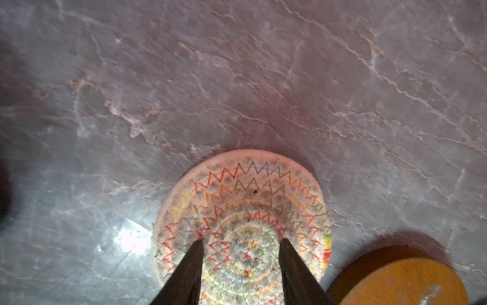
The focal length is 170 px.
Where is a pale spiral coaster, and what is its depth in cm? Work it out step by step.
Position in the image: (242, 201)
Endpoints: (154, 227), (330, 227)
Apparent span = 330 - 154 = 176 px
Physical span: about 10.3 cm
Distance = focal length * physical span / apparent span = 170 * 10.3 / 176 = 9.9 cm
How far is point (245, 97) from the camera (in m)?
0.095
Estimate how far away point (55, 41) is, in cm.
8.2
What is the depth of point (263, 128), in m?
0.099
